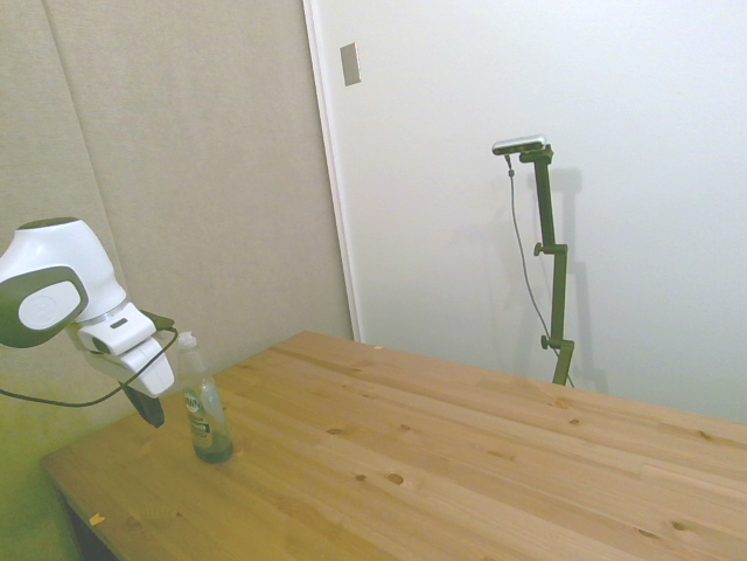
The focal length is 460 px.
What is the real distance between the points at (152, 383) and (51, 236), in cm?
22.5
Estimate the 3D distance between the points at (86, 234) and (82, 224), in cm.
1.3
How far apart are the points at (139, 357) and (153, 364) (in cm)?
2.1
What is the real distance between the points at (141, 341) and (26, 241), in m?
0.182
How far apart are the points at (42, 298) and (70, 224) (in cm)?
10.6
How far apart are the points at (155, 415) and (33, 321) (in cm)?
26.5
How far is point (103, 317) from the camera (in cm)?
62.2
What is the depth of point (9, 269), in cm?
52.8
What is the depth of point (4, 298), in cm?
50.5
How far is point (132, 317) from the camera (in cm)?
63.7
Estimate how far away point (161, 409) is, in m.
0.732
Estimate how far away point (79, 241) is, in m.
0.591
